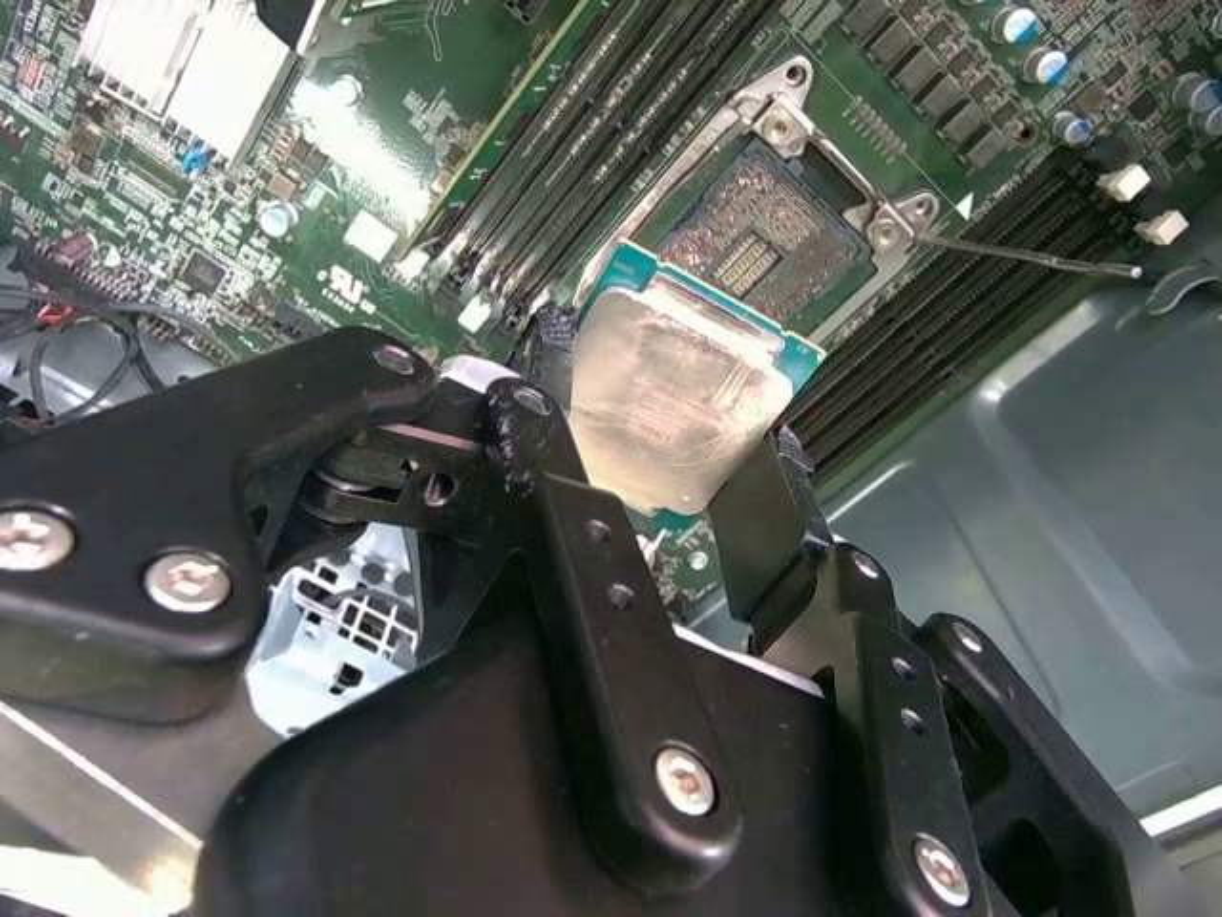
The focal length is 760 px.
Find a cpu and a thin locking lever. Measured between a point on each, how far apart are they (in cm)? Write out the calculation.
Cpu: pixel (676, 392), depth ≈ 14.4 cm
Thin locking lever: pixel (1007, 253), depth ≈ 22.9 cm
Difference in the image plane ≈ 12.0 cm
Depth difference = 22.9 - 14.4 = 8.5 cm
Total distance = √(difference in the image plane² + depth difference²) = √(12.0² + 8.5²) = 14.7 cm
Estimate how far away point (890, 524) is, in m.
0.259
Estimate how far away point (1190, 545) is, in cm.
17.8
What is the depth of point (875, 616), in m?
0.108
